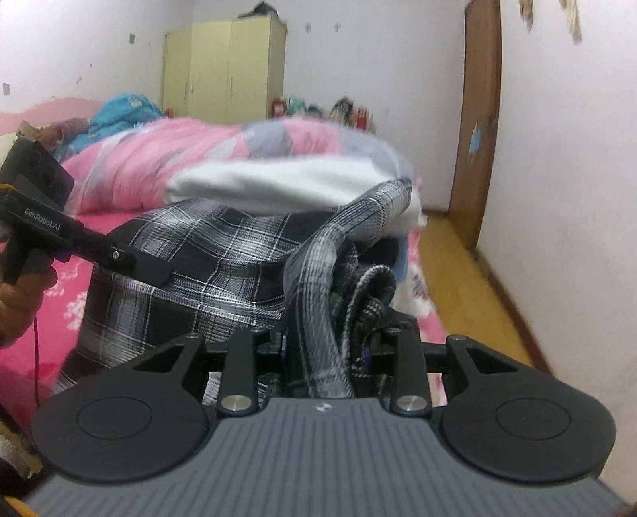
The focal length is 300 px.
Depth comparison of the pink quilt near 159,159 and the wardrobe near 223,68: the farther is the wardrobe.
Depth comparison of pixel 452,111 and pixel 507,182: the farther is pixel 452,111.
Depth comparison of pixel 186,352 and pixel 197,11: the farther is pixel 197,11.
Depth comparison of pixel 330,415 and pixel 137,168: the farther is pixel 137,168.
